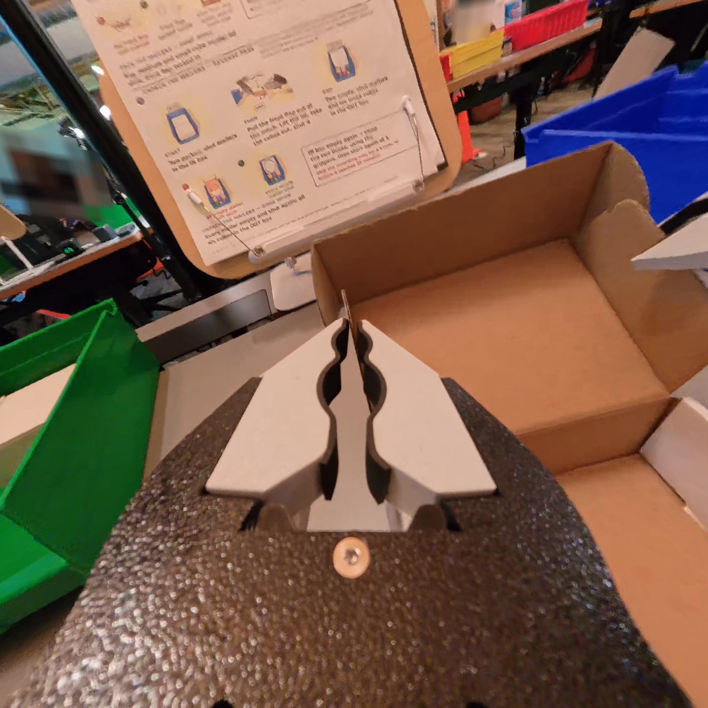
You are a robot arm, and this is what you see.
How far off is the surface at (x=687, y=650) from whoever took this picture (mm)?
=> 125 mm
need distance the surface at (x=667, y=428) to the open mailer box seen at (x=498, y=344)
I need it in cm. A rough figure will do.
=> 9 cm
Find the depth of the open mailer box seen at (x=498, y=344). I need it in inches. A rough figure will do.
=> 7 in
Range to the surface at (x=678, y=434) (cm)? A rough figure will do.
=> 15 cm
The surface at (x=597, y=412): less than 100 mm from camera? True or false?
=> false
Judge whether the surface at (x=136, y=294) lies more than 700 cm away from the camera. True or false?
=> false
